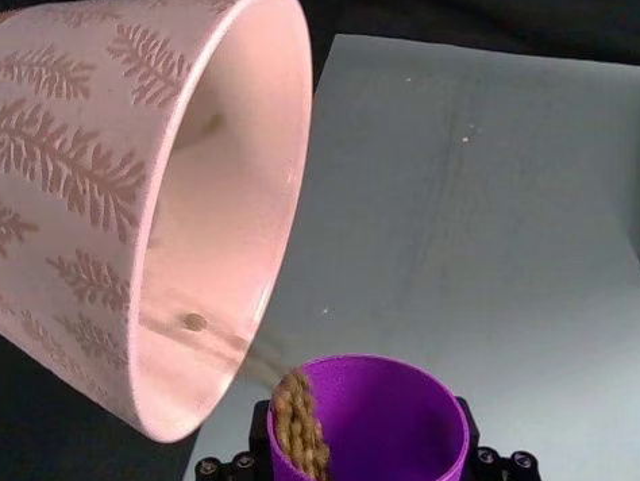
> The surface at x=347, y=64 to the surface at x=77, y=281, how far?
The surface at x=77, y=281 lies at a distance from the surface at x=347, y=64 of about 86.3 cm.
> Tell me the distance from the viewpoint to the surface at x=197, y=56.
Looking through the camera, the surface at x=197, y=56 is about 10.7 cm away.
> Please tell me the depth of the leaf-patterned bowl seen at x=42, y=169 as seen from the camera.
The range from the camera to the leaf-patterned bowl seen at x=42, y=169 is 11.2 cm.
